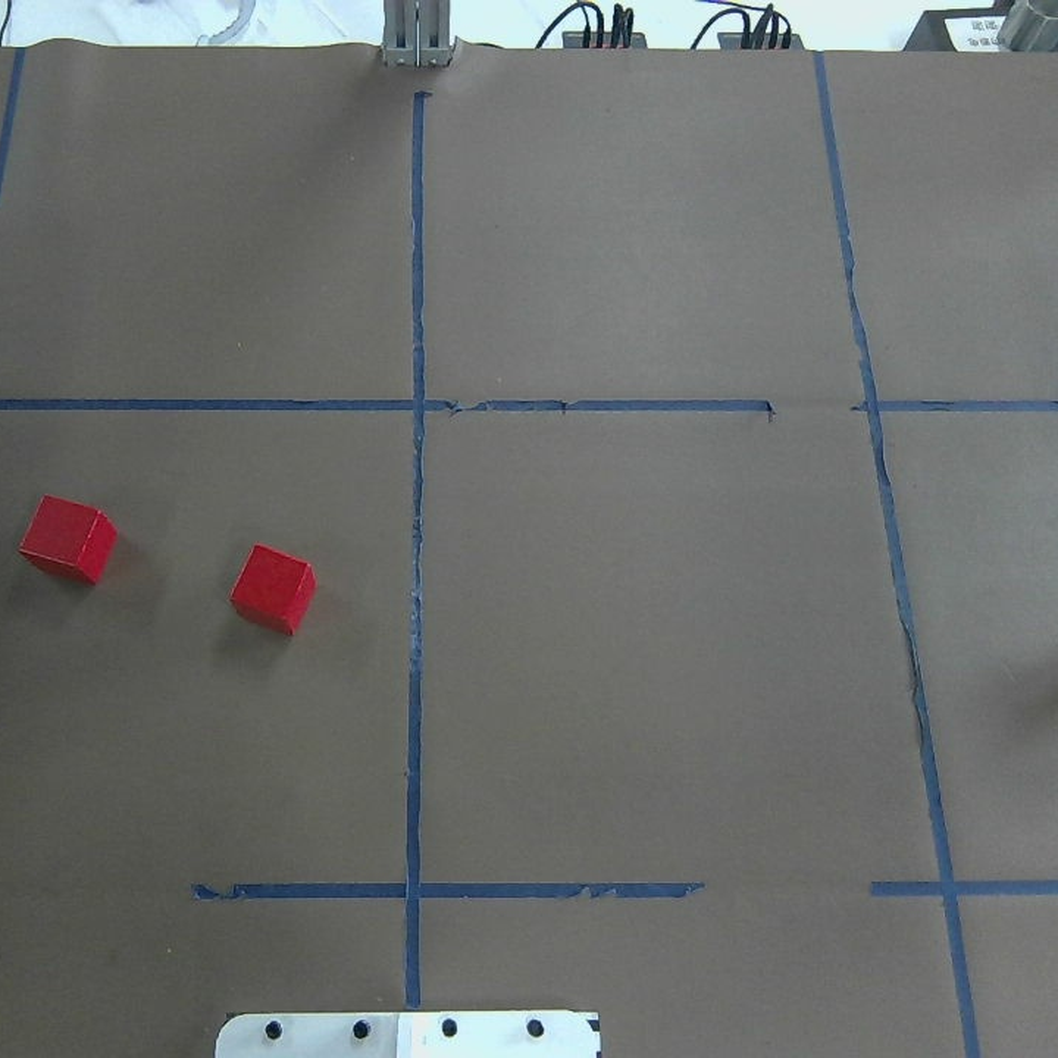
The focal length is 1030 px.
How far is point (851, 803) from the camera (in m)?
0.785
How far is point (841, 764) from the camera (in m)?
0.792
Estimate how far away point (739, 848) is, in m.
0.768
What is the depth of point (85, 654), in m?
0.819
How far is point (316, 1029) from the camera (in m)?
0.708
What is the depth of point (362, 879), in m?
0.759
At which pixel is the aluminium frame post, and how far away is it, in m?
(416, 33), 0.993 m
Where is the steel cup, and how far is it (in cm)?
(1029, 25), 107.5 cm
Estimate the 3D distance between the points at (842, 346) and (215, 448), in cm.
56.7
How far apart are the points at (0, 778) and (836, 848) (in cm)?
63.5
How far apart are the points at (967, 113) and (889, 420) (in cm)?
36.7
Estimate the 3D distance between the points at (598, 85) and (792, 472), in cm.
44.3
